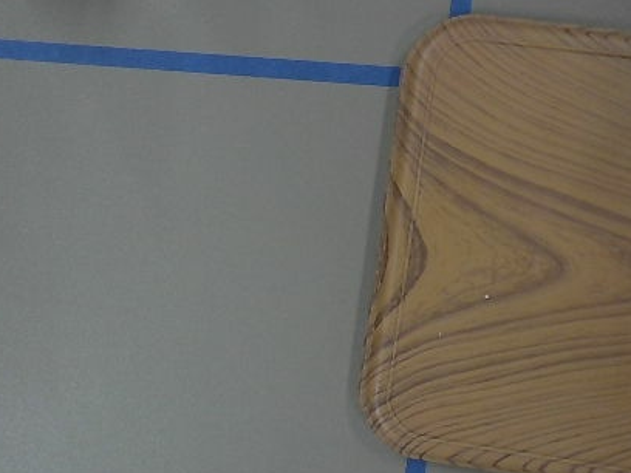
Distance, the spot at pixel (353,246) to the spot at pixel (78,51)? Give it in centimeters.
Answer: Just about 17.2 cm.
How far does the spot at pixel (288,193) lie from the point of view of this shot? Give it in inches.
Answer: I'd say 14.2 in.
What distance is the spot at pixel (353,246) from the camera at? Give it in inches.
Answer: The spot at pixel (353,246) sits about 14.2 in away.
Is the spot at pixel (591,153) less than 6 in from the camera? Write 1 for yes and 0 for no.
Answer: 0
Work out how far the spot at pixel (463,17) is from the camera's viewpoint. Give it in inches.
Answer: Somewhere near 13.6 in.
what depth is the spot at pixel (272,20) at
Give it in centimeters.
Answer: 35.8 cm or so.
